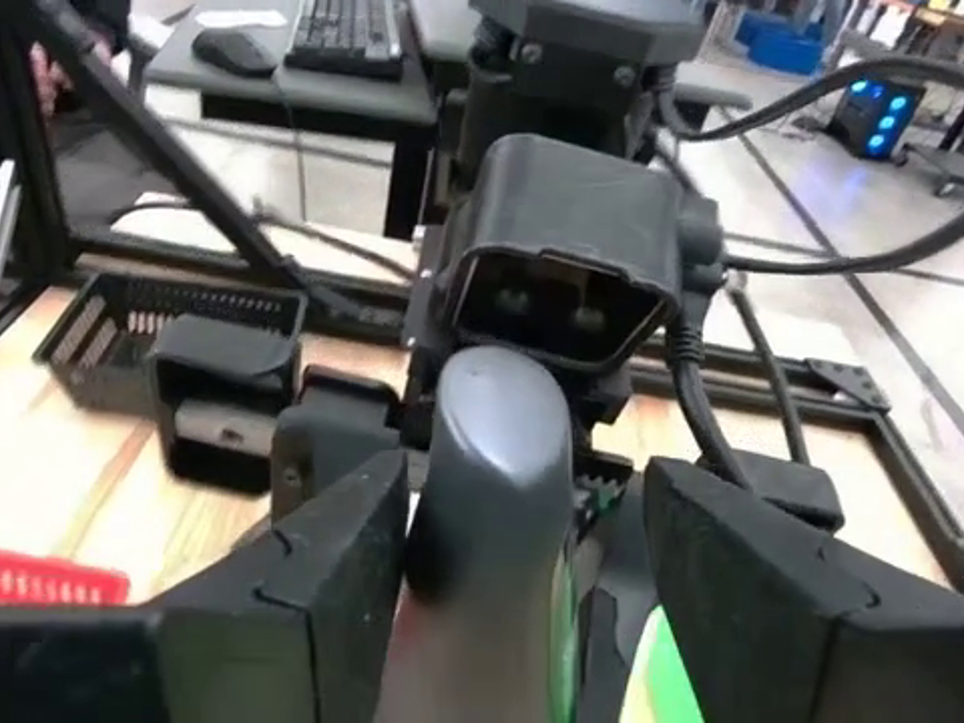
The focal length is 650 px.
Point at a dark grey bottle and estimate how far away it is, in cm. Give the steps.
Location: (478, 665)
Endpoints: (410, 535), (571, 535)
Size in the image = 571 - 410 = 161 px
Real size ≈ 2.4 cm
Depth = focal length · real size / size in the image = 650 · 2.4 / 161 = 9.7 cm
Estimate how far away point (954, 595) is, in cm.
6.3
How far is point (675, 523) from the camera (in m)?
0.091
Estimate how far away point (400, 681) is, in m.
0.102
